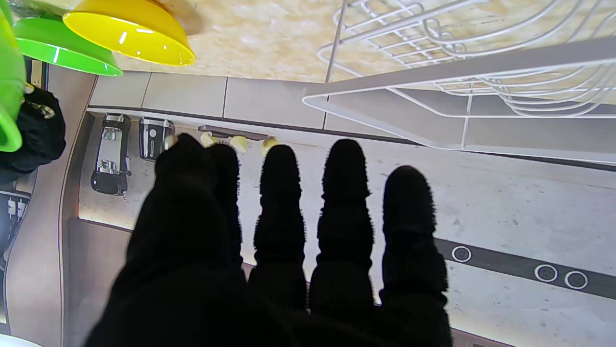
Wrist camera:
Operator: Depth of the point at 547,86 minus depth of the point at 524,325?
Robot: -14.7 centimetres
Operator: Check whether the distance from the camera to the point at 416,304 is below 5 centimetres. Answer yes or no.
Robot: no
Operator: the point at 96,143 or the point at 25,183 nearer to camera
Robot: the point at 96,143
